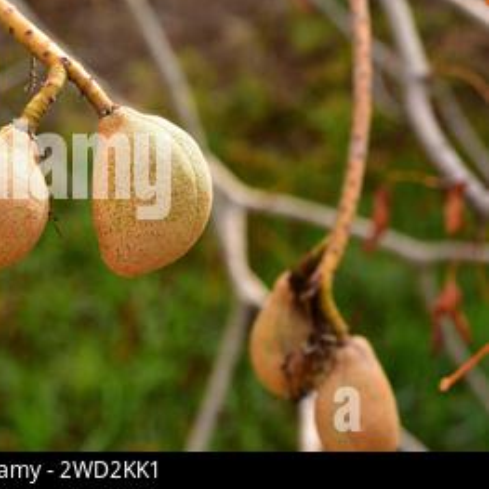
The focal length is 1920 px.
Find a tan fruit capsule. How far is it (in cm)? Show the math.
Pixel: (147, 192)
Endpoints: (144, 114), (149, 270)
Apparent size = sqrt((149 - 144)^2 + (270 - 114)^2) = 156 px
Real size: about 5.4 cm
Distance from the camera = focal length * real size / apparent size = 1920 * 5.4 / 156 = 66.5 cm
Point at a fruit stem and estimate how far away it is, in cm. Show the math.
Pixel: (45, 97)
Endpoints: (28, 129), (62, 66)
Apparent size = sqrt((62 - 28)^2 + (129 - 66)^2) = 72 px
Real size: about 2.4 cm
Distance from the camera = focal length * real size / apparent size = 1920 * 2.4 / 72 = 64.0 cm
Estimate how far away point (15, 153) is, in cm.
64.9
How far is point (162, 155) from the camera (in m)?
0.661
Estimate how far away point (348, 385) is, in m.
0.793
